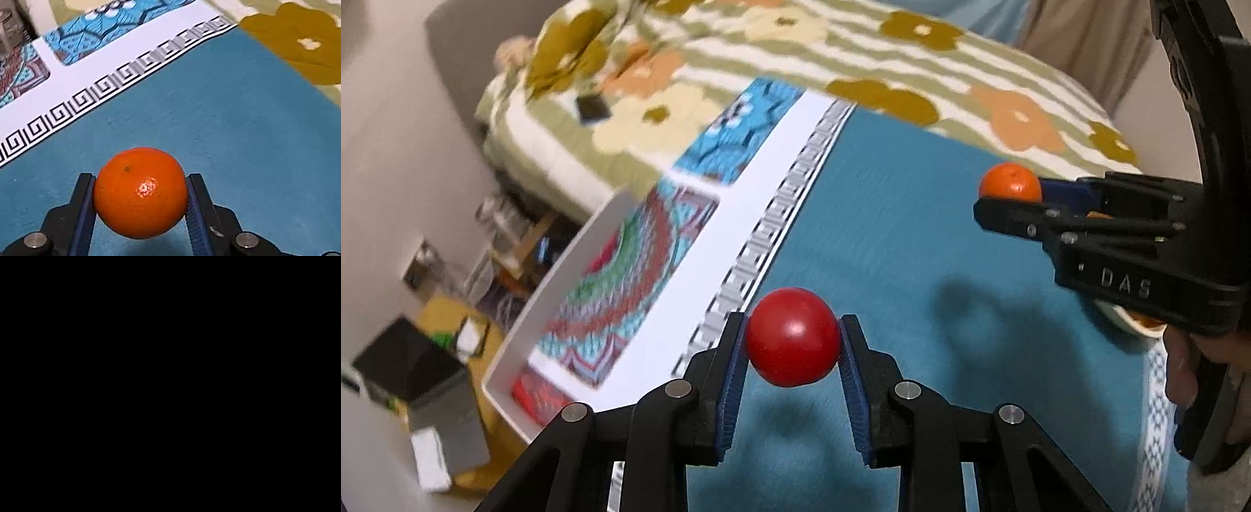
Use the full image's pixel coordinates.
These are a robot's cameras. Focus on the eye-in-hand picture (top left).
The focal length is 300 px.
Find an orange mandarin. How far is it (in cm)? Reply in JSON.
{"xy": [140, 192], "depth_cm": 9.9}
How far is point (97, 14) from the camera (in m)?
0.345
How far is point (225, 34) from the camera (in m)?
0.305
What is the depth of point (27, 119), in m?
0.269
